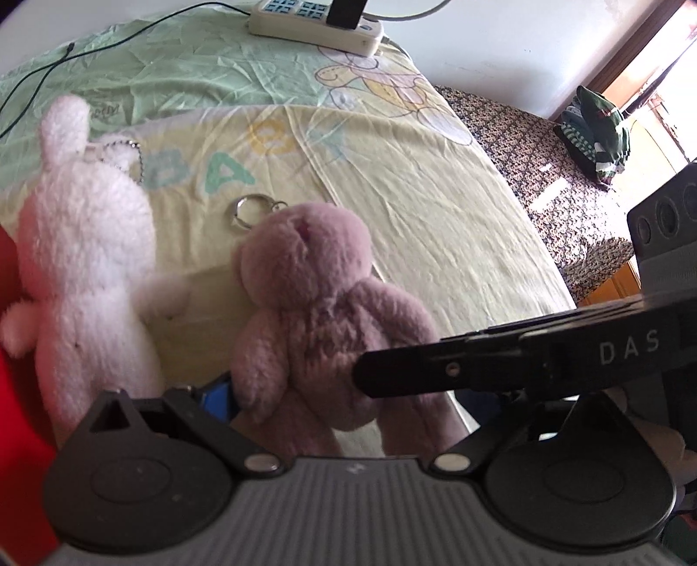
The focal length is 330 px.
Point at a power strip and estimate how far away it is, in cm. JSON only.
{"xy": [296, 20], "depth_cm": 27.5}
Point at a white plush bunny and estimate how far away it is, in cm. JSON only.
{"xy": [86, 238], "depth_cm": 9.2}
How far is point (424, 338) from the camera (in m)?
0.130
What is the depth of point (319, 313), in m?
0.129
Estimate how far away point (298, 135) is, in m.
0.231
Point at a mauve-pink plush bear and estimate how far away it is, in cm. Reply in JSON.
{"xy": [303, 264], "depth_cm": 12.7}
